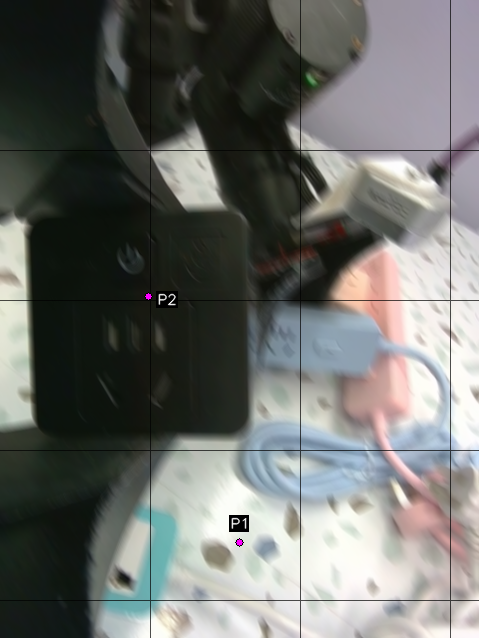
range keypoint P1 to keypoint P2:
0.207 m.
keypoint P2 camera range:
0.102 m.
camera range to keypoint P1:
0.247 m.
